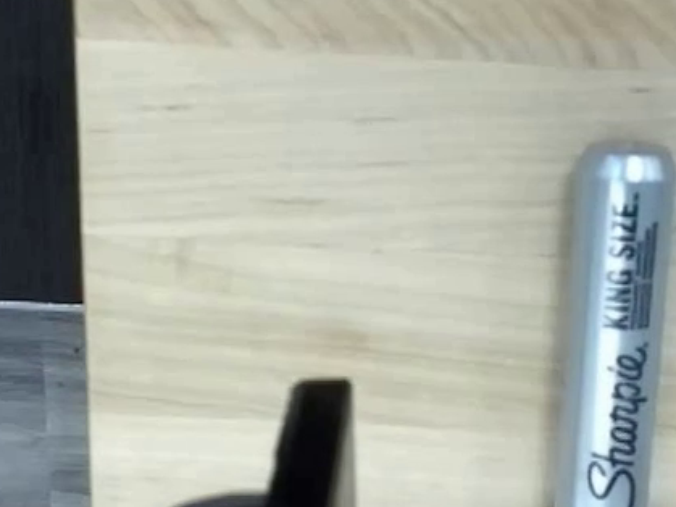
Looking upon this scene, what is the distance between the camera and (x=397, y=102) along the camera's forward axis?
253 mm

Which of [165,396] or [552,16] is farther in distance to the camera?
[165,396]

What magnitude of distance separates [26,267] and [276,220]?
0.950m

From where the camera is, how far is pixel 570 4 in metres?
0.245

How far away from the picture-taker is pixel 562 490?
26.0cm

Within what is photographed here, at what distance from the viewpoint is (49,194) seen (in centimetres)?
114.7

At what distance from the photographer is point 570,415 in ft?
0.833

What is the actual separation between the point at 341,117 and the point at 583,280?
0.062m

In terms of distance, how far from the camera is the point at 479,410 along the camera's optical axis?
0.272m

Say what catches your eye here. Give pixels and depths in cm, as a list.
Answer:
- black marker (610, 394): 24.8 cm

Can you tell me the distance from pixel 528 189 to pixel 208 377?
0.275ft

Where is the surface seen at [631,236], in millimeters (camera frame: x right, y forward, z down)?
(60, 238, -3)

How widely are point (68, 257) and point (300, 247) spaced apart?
93.5 centimetres

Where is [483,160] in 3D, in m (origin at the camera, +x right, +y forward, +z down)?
(0.032, 0.255, -0.020)

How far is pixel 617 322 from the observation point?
24.3 centimetres

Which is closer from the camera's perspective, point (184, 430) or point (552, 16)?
point (552, 16)

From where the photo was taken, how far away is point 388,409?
27.3 cm
